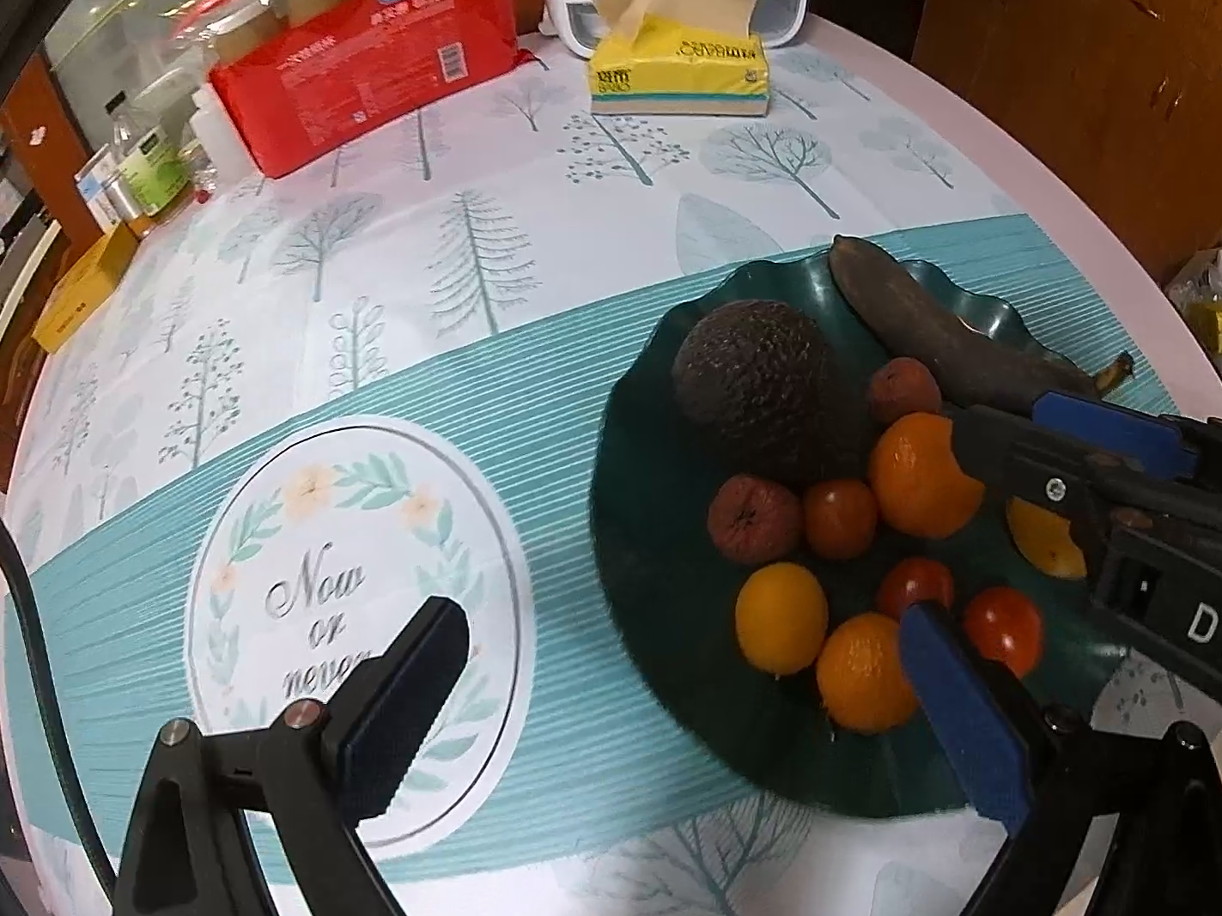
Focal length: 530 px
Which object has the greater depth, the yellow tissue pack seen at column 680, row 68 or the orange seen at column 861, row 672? The yellow tissue pack is farther.
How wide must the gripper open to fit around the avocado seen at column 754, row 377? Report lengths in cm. My estimate is 5.4 cm.
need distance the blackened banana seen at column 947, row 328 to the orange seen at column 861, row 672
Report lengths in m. Around 0.147 m, point to point.
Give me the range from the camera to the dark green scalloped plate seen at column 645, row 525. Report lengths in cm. The camera is 18.4 cm from the dark green scalloped plate seen at column 645, row 525.
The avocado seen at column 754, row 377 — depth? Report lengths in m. Roughly 0.164 m from the viewpoint.
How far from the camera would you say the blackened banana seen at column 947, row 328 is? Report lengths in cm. Roughly 20.2 cm.
